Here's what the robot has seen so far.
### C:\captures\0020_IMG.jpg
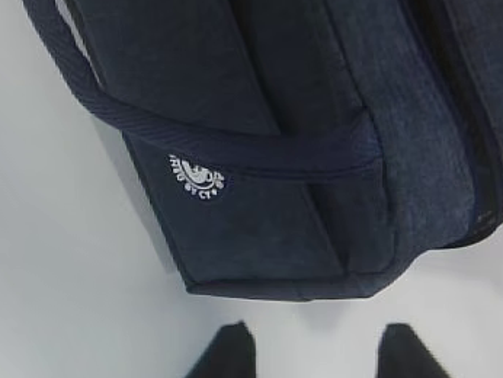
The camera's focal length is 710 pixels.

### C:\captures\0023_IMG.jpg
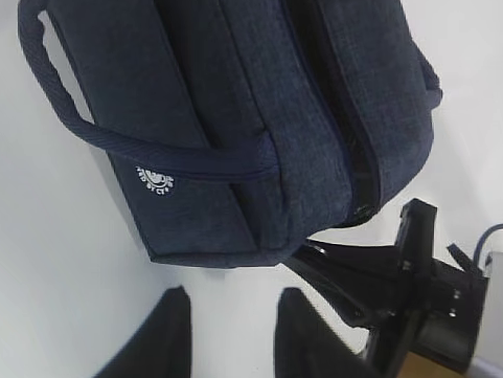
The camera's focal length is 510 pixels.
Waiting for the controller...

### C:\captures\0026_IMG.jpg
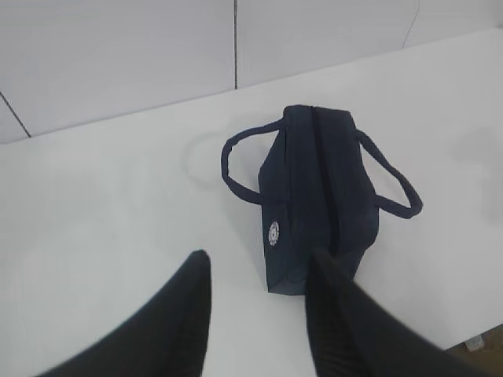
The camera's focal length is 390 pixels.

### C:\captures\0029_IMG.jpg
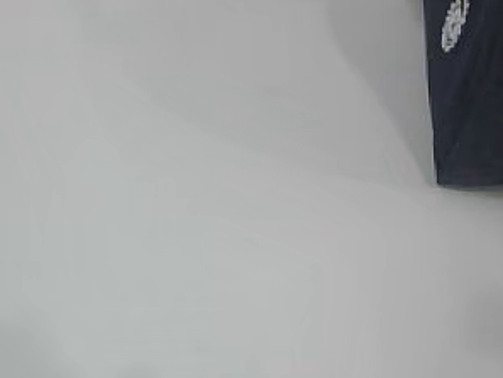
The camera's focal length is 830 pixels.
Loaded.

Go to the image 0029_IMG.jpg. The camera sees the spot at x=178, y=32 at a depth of 546 mm.
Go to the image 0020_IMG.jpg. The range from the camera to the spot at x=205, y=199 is 317 mm.
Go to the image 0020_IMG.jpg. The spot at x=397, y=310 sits 453 mm from the camera.
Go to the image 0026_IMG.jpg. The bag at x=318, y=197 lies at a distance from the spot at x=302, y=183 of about 27 mm.
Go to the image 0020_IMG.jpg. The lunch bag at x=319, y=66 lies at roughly 233 mm from the camera.
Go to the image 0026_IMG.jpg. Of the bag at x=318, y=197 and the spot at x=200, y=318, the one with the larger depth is the bag at x=318, y=197.
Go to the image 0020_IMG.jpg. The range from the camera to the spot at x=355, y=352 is 438 mm.
